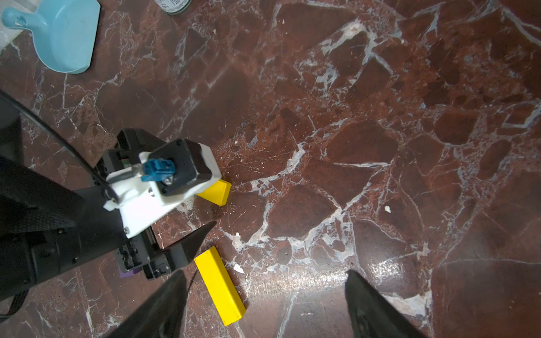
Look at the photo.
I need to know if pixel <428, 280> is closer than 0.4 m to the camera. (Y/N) Y
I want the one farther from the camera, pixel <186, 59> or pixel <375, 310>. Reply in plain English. Of pixel <186, 59> and pixel <375, 310>, the more distant from the viewpoint is pixel <186, 59>.
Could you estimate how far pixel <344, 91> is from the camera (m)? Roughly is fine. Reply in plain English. The camera sees pixel <344, 91> at a depth of 0.23 m.
